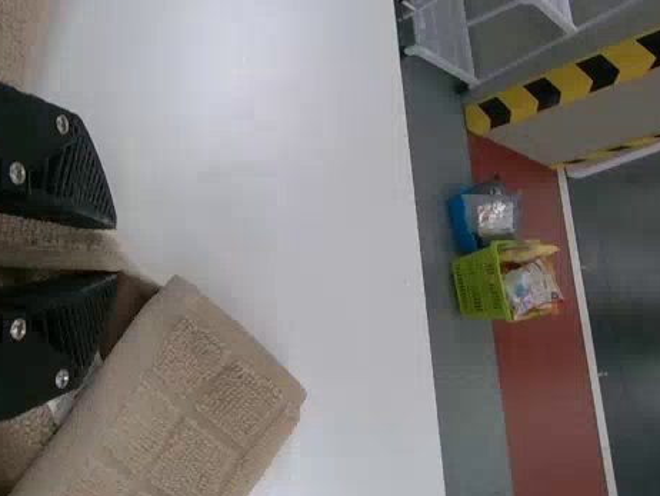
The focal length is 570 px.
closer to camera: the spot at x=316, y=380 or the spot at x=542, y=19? the spot at x=316, y=380
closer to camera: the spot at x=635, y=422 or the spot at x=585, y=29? the spot at x=585, y=29
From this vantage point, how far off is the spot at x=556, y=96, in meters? approx. 2.01 m
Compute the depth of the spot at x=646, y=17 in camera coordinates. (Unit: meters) approx. 1.80 m
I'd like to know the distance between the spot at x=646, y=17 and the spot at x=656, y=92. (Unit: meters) approx. 0.31 m
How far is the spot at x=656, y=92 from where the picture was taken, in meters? approx. 2.01 m
